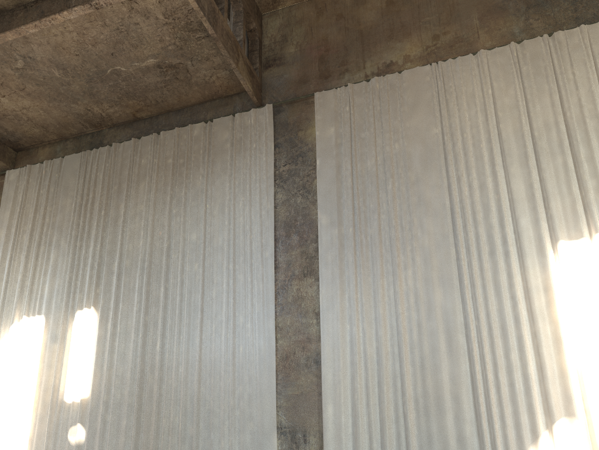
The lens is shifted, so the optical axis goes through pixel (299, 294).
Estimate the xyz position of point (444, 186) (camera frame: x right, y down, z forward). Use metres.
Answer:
(2.69, -2.02, 9.56)

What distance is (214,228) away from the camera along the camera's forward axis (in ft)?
36.1

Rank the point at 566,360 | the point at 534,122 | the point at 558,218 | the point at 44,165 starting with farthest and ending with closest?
1. the point at 44,165
2. the point at 534,122
3. the point at 558,218
4. the point at 566,360

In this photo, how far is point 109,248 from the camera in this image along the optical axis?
463 inches

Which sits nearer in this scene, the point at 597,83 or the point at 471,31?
the point at 597,83

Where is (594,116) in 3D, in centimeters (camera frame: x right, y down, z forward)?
(518, -312, 904)

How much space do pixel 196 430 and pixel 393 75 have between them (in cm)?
816

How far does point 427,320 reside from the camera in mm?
8933

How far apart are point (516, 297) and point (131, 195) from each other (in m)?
8.62

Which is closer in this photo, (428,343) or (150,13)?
(428,343)

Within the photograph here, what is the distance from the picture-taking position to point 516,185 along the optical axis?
9111 millimetres

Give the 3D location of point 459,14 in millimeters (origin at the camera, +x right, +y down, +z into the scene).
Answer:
(3357, -5859, 10788)

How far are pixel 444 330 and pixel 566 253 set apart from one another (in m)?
2.34

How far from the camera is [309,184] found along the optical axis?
10.7 metres

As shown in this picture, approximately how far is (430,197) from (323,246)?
219 cm

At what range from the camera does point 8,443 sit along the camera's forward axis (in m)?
11.1

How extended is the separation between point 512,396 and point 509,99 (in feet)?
18.2

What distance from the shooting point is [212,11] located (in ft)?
31.9

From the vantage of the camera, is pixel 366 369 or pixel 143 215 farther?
pixel 143 215

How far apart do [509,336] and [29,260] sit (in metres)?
11.0

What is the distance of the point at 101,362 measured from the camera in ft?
35.8

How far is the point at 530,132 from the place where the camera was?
370 inches

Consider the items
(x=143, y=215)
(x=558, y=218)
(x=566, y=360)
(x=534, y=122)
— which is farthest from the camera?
(x=143, y=215)
